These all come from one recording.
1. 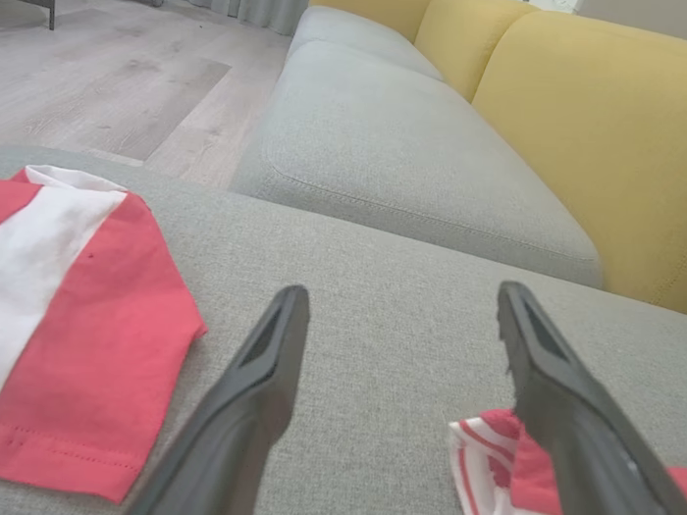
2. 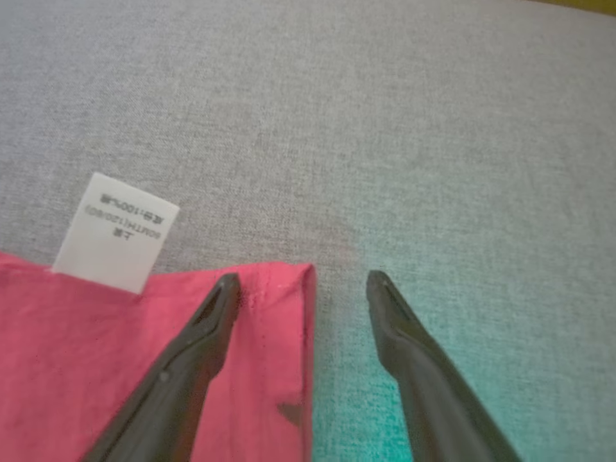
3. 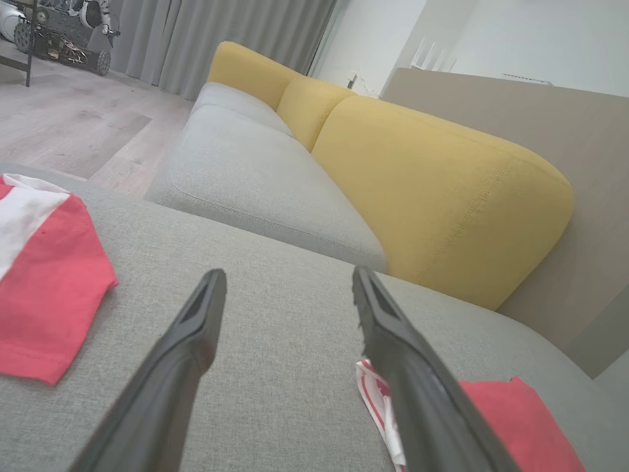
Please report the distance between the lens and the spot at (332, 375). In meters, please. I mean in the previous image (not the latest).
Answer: 0.098 m or so.
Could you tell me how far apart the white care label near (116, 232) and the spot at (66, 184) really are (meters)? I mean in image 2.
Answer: Straight line: 0.053 m.
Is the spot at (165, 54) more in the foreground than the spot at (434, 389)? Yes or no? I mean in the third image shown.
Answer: no
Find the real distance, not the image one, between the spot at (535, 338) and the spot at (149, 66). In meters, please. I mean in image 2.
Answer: Straight line: 0.203 m.
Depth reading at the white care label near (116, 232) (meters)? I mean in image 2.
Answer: Close to 0.093 m.
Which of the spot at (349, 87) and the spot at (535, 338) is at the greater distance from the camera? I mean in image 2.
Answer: The spot at (349, 87) is deeper.
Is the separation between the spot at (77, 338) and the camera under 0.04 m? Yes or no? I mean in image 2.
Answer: no
